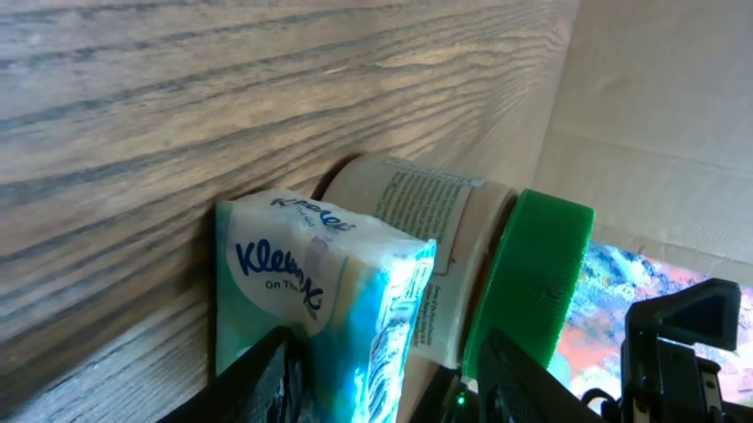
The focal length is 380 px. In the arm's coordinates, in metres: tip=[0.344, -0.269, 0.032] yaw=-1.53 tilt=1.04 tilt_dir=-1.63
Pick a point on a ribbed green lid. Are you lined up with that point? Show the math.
Ribbed green lid: pixel (534, 272)
Where the gripper would land if lowered straight down: (373, 347)
Error right in the image: about 0.035 m
Error up in the image: about 0.013 m
Image right, in the arm's axes = (cos(yaw), sin(yaw)) = (cos(-1.53), sin(-1.53)) = (0.041, -0.999)
Image up, in the arm's axes = (-sin(yaw), cos(yaw)) = (0.999, 0.041)
Move = error right * image right + error up * image up = 0.035 * (0.041, -0.999) + 0.013 * (0.999, 0.041) = (0.014, -0.034) m
New position = tip + move = (0.344, -0.269) + (0.014, -0.034) = (0.358, -0.303) m
Distance to move = sqrt(0.014^2 + (-0.034)^2) = 0.037 m
Lined up (within 0.02 m)? 0.037 >= 0.02, so no
